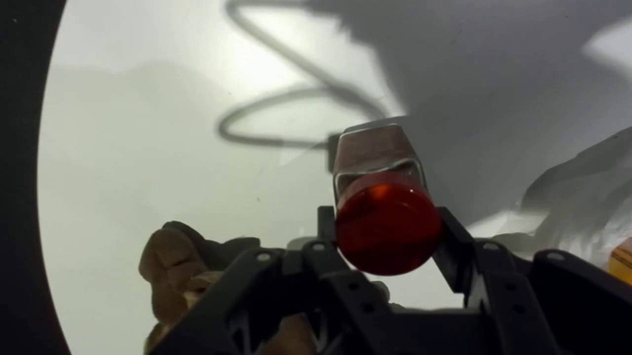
Tell me if the spot at pixel 338,268 is farther away than the spot at pixel 170,179.
no
Tell me if the spot at pixel 394,48 is farther away than the spot at pixel 17,158.
no
How far back from the lens is the spot at pixel 80,70?
25.0 cm
how far the spot at pixel 275,84 from the spot at pixel 17,158
21.0 cm
Need depth of the spot at pixel 275,84 from the camera.
24.7 cm
Could you work out the distance between the spot at pixel 80,70 and the spot at pixel 187,258?
15.1 cm
depth of the spot at pixel 187,258
26.9 cm
